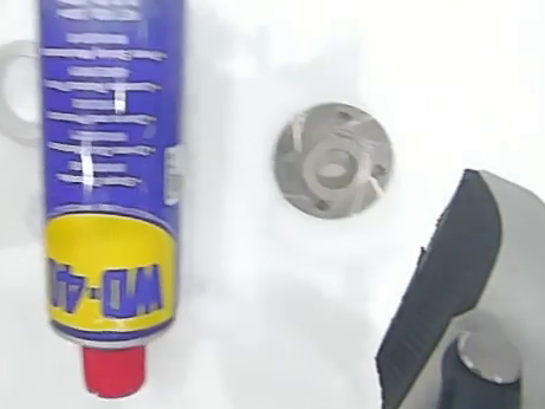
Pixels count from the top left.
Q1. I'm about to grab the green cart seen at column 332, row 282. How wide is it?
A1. No green cart in this image.

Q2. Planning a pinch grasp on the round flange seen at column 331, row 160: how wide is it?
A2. 5.6 cm.

